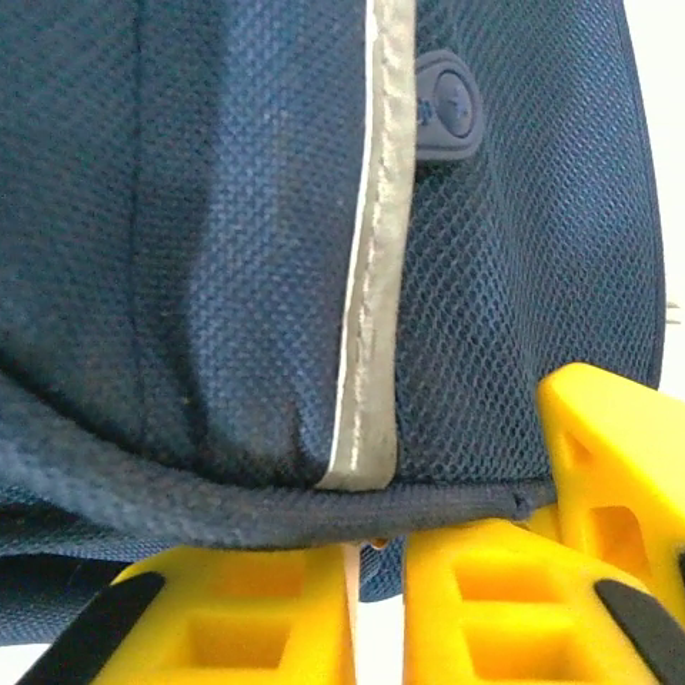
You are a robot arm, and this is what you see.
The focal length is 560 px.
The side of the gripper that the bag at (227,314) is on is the left.
